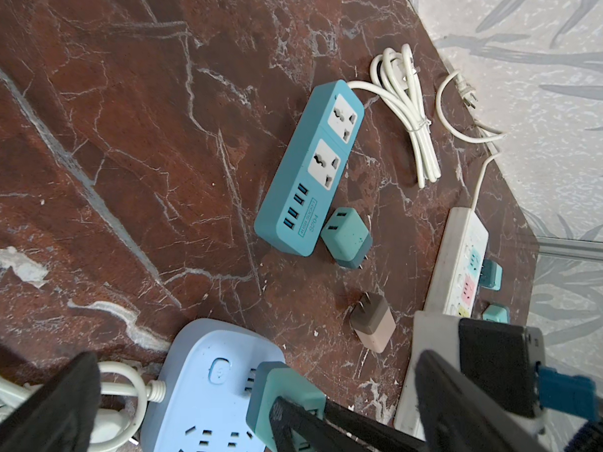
A stop to keep the plug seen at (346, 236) from being dragged toward the gripper should go on which side of the plug, left or right, in the camera's view?
[1] right
[2] left
2
If the gripper moved sideways into the plug, which side of the gripper, left or right, would lead into the contact, as the camera sees it?
[1] right
[2] left
1
